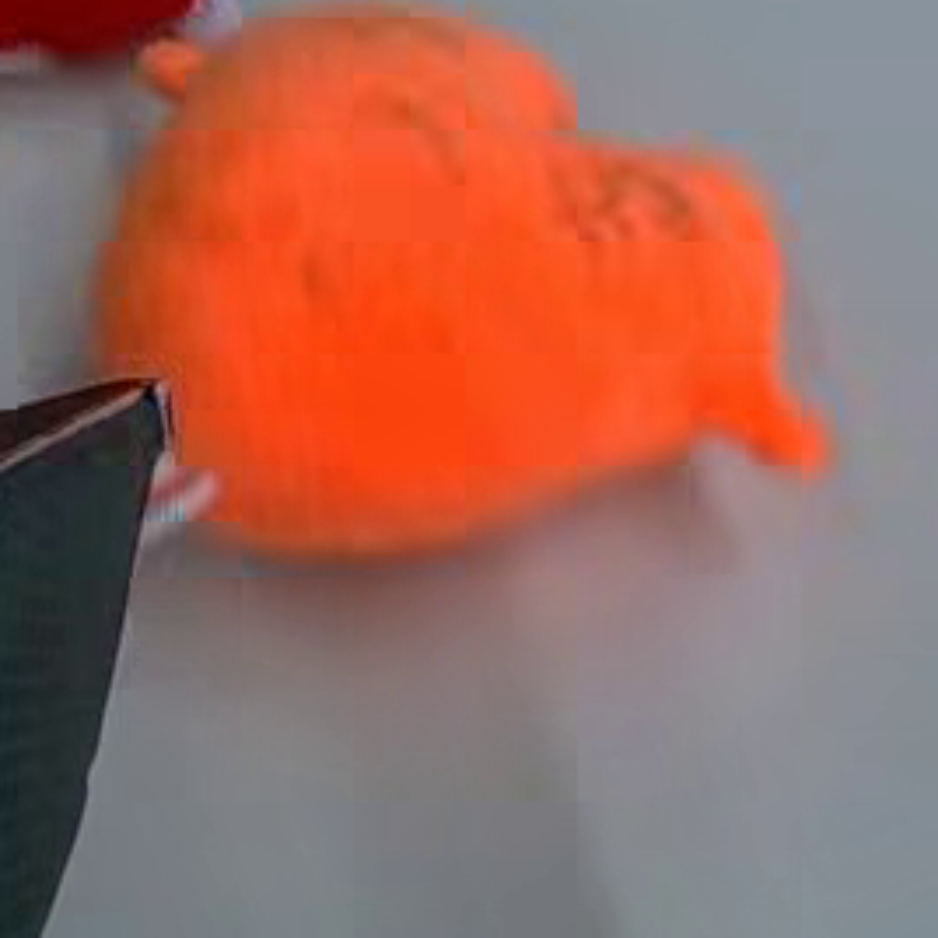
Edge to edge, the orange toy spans 9.0 cm.
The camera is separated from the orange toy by 15.8 cm.
